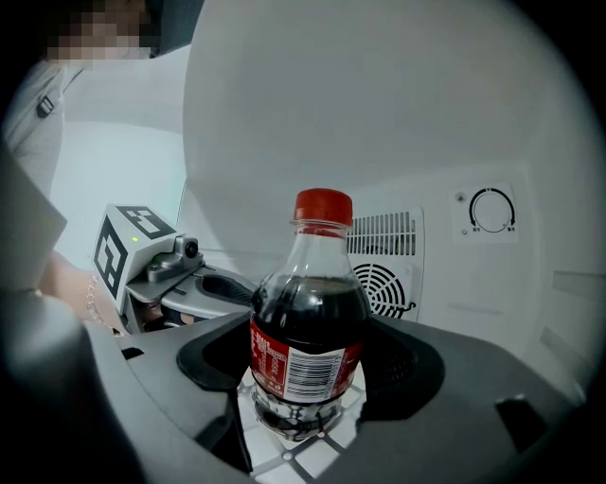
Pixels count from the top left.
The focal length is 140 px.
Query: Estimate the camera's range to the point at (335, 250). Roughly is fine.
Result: Roughly 7 centimeters from the viewpoint.
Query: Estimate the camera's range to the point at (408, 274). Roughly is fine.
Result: Roughly 12 centimeters from the viewpoint.
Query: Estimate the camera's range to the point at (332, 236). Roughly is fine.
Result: Roughly 7 centimeters from the viewpoint.
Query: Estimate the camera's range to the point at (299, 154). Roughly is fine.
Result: Roughly 15 centimeters from the viewpoint.
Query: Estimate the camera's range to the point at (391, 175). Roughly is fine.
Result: Roughly 14 centimeters from the viewpoint.
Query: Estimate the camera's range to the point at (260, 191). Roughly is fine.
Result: Roughly 21 centimeters from the viewpoint.
